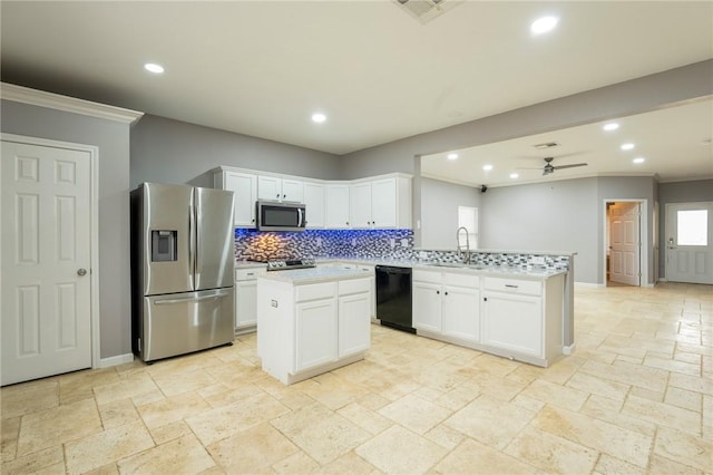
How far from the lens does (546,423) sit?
227 cm

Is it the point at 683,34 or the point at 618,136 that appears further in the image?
the point at 618,136

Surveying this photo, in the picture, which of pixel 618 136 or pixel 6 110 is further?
pixel 618 136

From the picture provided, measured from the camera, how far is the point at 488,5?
219 cm

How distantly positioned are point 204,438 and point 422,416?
1.44 meters

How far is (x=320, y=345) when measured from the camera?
2.96 meters

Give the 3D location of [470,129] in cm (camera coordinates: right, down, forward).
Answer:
(150, -142, 442)

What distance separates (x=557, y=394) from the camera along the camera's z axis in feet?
8.84

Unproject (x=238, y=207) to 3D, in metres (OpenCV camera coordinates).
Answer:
(-1.59, -0.40, 4.54)

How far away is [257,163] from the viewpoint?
203 inches

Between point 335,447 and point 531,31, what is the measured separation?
3161 mm

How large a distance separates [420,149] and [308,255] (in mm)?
2468

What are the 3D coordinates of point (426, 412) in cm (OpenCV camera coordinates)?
(50, 125, 241)

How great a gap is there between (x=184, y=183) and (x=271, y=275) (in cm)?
230

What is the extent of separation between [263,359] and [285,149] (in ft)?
11.5

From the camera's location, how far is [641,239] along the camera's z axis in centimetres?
792

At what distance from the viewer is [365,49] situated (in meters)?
2.72

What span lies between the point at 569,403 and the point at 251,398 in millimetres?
2441

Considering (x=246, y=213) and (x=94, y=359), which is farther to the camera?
(x=246, y=213)

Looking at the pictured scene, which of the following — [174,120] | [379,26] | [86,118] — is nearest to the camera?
[379,26]

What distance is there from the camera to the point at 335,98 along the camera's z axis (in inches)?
147

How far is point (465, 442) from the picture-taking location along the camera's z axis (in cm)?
206

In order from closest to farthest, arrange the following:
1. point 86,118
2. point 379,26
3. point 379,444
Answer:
point 379,444 < point 379,26 < point 86,118
